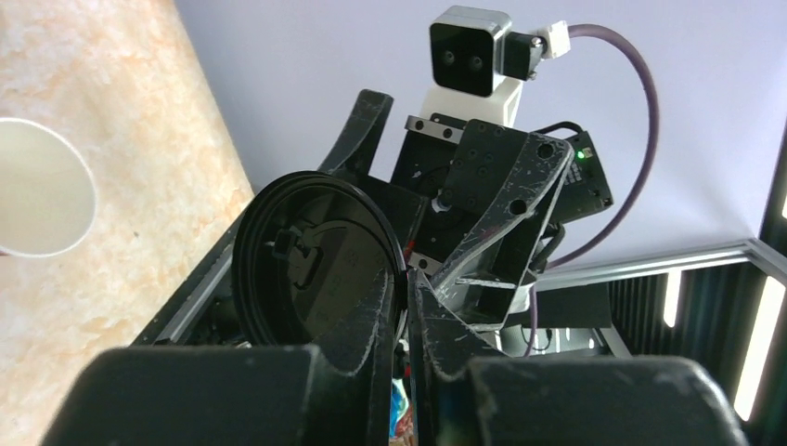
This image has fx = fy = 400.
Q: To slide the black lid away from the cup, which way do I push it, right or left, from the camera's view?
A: right
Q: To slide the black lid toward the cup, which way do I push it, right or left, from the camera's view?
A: left
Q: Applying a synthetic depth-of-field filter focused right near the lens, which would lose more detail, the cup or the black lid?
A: the cup
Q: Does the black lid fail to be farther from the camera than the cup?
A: yes
